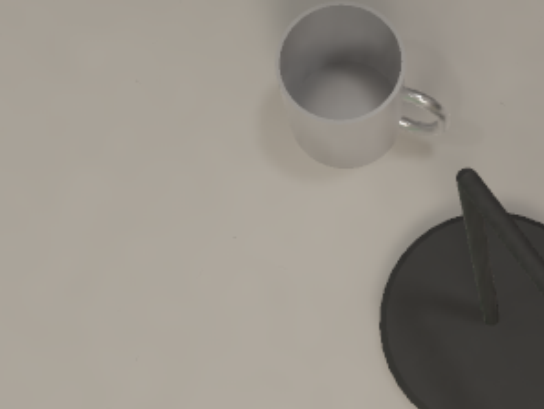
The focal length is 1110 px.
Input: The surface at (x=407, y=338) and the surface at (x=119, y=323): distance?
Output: 21cm
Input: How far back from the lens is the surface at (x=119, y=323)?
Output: 84cm
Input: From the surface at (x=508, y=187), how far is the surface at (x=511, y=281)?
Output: 8cm
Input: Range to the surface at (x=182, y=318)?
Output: 84cm
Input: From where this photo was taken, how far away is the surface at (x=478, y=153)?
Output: 84cm
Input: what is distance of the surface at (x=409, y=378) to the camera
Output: 79cm
